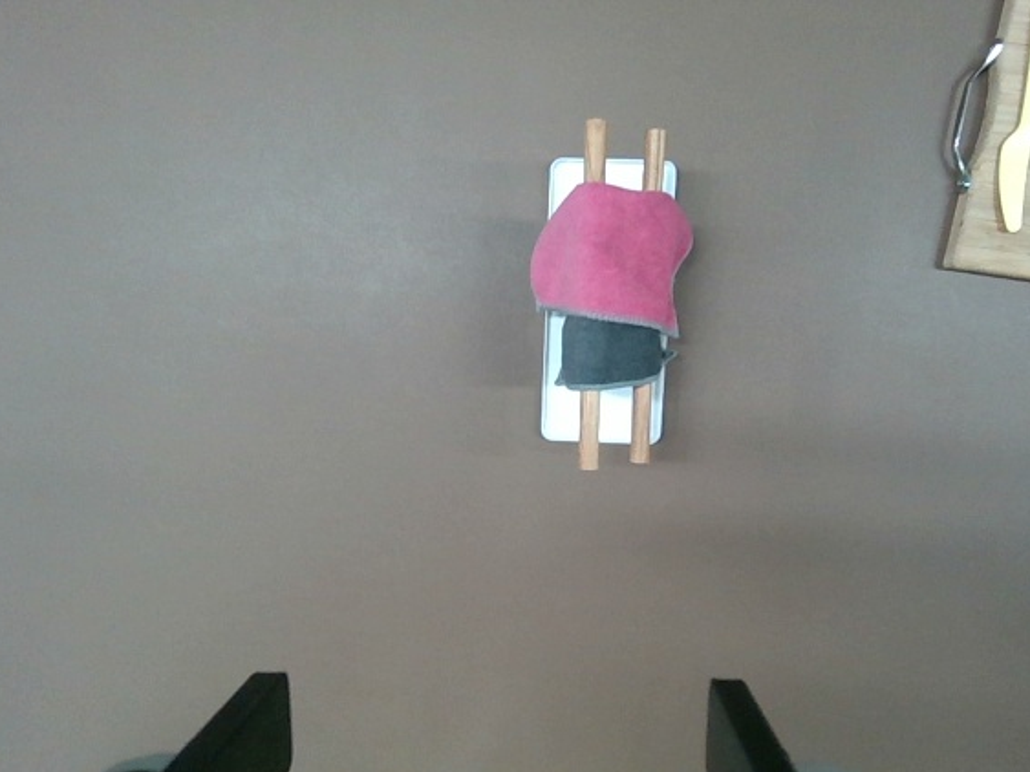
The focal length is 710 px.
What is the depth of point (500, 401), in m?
0.638
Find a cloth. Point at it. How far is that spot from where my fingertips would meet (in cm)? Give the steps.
Where the fingertips would meet: pixel (501, 714), depth ≈ 16.4 cm
Cloth: pixel (610, 251), depth ≈ 48.5 cm
Ahead = object depth - fingertip depth = 48.5 - 16.4 = 32.1 cm
Right of the fingertips ≈ 5.4 cm
Down from the fingertips ≈ -19.6 cm
Straight-line distance = √(ahead² + right² + down²) = √(32.1² + 5.4² + (-19.6)²) = 38.0 cm
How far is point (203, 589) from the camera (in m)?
0.680
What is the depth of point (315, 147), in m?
0.608
